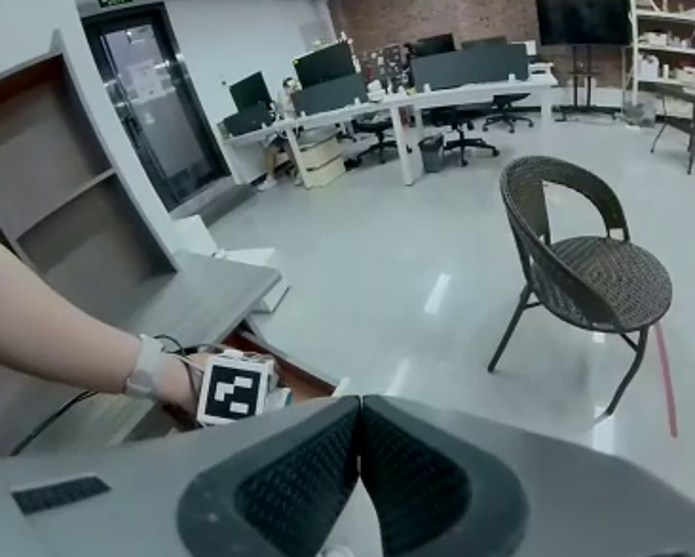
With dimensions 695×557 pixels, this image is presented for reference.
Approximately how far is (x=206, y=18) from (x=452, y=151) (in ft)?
11.53

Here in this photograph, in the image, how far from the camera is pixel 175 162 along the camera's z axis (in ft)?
10.06

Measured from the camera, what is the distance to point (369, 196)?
98.06 inches

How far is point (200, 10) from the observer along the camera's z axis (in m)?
2.54

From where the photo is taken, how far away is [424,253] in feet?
5.38

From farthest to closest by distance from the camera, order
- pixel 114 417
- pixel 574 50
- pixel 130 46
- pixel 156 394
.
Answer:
1. pixel 574 50
2. pixel 130 46
3. pixel 114 417
4. pixel 156 394

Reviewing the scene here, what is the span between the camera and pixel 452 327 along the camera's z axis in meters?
1.19

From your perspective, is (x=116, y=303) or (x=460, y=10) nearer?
(x=116, y=303)

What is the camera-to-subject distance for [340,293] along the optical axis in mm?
1586

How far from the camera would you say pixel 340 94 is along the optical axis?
7.151 feet

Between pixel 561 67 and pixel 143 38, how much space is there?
5252 mm

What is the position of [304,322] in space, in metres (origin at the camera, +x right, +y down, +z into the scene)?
(-0.224, 0.230, 1.498)

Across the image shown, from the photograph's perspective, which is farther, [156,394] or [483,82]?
[483,82]

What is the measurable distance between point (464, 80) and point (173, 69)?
3267 mm

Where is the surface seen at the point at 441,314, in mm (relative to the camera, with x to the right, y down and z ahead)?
(425, 166, 1266)

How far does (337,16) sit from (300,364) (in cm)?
585.6

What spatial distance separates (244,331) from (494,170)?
2488 mm

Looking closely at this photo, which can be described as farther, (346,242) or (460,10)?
(460,10)

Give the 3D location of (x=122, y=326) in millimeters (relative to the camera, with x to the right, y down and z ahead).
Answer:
(-500, 111, 551)

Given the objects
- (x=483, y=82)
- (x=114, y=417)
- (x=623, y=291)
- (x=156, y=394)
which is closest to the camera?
(x=156, y=394)

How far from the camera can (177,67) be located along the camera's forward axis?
8.817ft

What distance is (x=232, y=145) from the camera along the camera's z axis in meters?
3.47

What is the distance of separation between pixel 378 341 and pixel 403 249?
68.1 cm
